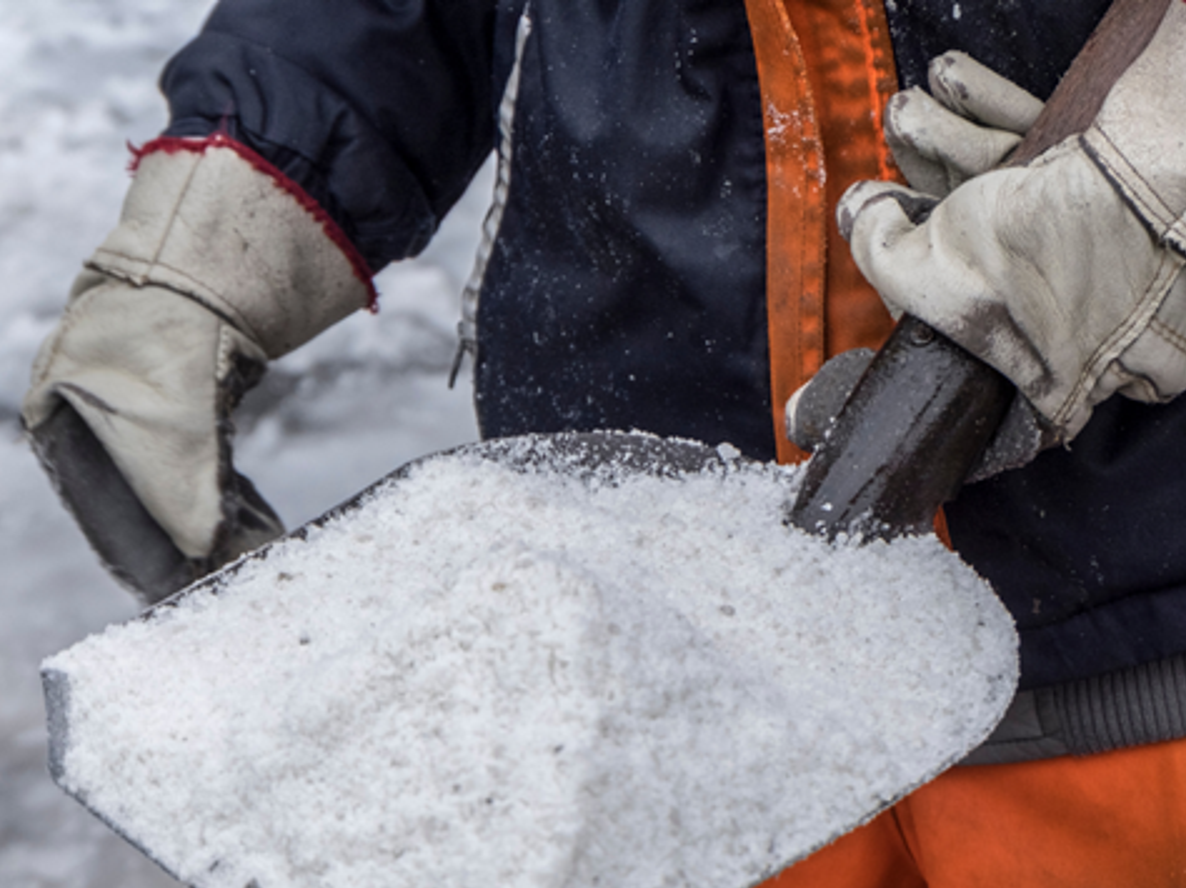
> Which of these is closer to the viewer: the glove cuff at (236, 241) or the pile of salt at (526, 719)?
pile of salt
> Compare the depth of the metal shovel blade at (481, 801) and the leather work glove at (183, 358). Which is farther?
leather work glove
